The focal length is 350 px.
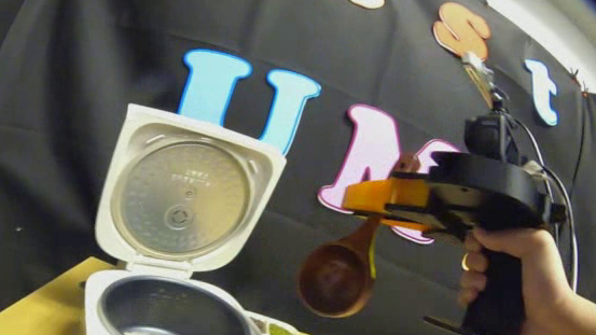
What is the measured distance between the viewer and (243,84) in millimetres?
820

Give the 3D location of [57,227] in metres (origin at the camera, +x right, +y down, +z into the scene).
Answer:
(-0.606, 0.158, 0.709)

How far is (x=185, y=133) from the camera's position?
1.399 ft

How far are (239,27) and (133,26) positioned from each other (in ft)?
0.898

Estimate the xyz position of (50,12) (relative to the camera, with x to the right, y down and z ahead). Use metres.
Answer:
(-0.591, -0.548, 0.694)

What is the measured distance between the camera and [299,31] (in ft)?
2.769

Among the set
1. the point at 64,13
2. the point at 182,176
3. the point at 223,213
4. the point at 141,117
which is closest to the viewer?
the point at 141,117

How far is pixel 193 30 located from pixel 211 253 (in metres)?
0.637

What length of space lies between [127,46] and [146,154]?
1.801 ft

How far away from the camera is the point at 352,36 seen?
2.835 feet

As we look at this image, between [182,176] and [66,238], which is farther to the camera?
[66,238]

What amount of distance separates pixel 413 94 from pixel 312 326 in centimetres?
74.2

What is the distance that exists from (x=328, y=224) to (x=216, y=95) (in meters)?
0.439

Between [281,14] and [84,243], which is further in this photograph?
[281,14]

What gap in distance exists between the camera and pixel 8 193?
652 millimetres

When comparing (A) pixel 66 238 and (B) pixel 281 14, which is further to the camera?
(B) pixel 281 14

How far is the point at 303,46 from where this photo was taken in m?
0.845

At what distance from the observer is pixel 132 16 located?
2.540ft

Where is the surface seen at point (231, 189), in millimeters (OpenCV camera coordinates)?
(-96, 35, 489)

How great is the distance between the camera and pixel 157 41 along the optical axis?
0.785 m

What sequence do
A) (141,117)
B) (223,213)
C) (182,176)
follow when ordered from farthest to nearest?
(223,213) → (182,176) → (141,117)

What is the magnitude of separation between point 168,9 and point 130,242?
70.7cm

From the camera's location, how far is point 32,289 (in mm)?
690
